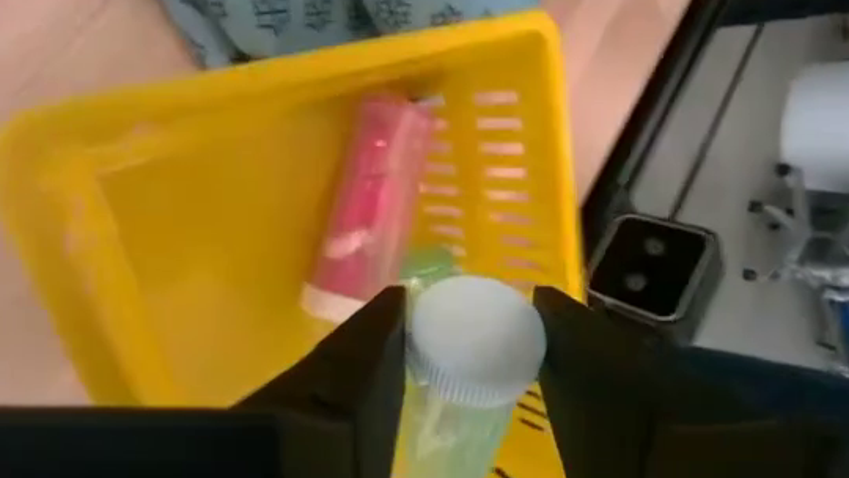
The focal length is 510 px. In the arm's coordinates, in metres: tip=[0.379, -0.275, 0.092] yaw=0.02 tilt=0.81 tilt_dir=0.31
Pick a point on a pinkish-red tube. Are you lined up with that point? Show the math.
Pinkish-red tube: pixel (365, 216)
Going straight down, the gripper lands at: (273, 256)
Offset right in the image ≈ 0.022 m
Offset up in the image ≈ 0.013 m
Image right, in the arm's axes = (cos(yaw), sin(yaw)) = (cos(0.02), sin(0.02)) = (1.000, 0.020)
Image up, in the arm's axes = (-sin(yaw), cos(yaw)) = (-0.020, 1.000)
Move = offset right × image right + offset up × image up = 0.022 × (1.000, 0.020) + 0.013 × (-0.020, 1.000) = (0.022, 0.013) m
Target = tip + move = (0.379, -0.275) + (0.022, 0.013) = (0.401, -0.262) m
Distance to move = √(0.022² + 0.013²) = 0.026 m
Lined up (within 0.02 m)? 0.026 ≥ 0.02, so no
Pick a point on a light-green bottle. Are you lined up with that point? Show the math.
Light-green bottle: pixel (456, 365)
Going straight down, the gripper lands at: (273, 256)
Offset right in the image ≈ -0.016 m (measured in the arm's xy plane; from this camera angle, the point appears right of the landing spot)
Offset up in the image ≈ -0.004 m
Image right, in the arm's axes = (cos(yaw), sin(yaw)) = (cos(0.02), sin(0.02)) = (1.000, 0.020)
Image up, in the arm's axes = (-sin(yaw), cos(yaw)) = (-0.020, 1.000)
Move = offset right × image right + offset up × image up = -0.016 × (1.000, 0.020) + (-0.004) × (-0.020, 1.000) = (-0.016, -0.004) m
Target = tip + move = (0.379, -0.275) + (-0.016, -0.004) = (0.363, -0.279) m
Distance to move = √((-0.016)² + (-0.004)²) = 0.016 m
Lined up (within 0.02 m)? 0.016 < 0.02, so yes
